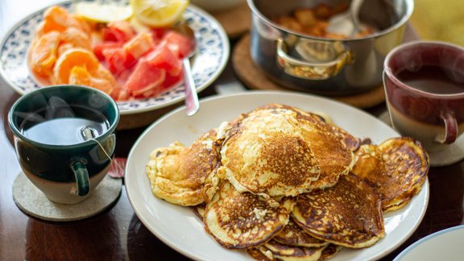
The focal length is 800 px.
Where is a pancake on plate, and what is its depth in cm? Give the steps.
Pixel: (283, 152)
Edges: (221, 152), (351, 152)
Size in pixels = 351 − 221 = 130 px
Real size ≈ 10.6 cm
Depth = focal length × real size ÷ size in pixels = 800 × 10.6 ÷ 130 = 65.2 cm
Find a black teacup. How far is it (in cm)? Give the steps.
Pixel: (64, 139)
Edges: (60, 85), (69, 203)
Size in pixels = √((69 − 60)² + (203 − 85)²) = 118 px
Real size ≈ 9.7 cm
Depth = focal length × real size ÷ size in pixels = 800 × 9.7 ÷ 118 = 65.8 cm
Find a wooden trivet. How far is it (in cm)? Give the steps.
Pixel: (266, 83)
Edges: (232, 62), (383, 101)
Size in pixels = √((383 − 232)² + (101 − 62)²) = 156 px
Real size ≈ 16.8 cm
Depth = focal length × real size ÷ size in pixels = 800 × 16.8 ÷ 156 = 86.2 cm
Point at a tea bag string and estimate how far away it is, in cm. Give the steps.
Pixel: (91, 136)
Edges: (83, 127), (112, 162)
Size in pixels = √((112 − 83)² + (162 − 127)²) = 45 px
Real size ≈ 3.8 cm
Depth = focal length × real size ÷ size in pixels = 800 × 3.8 ÷ 45 = 67.6 cm
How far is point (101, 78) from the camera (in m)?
0.782
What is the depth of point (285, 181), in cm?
62.8
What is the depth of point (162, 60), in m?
0.799
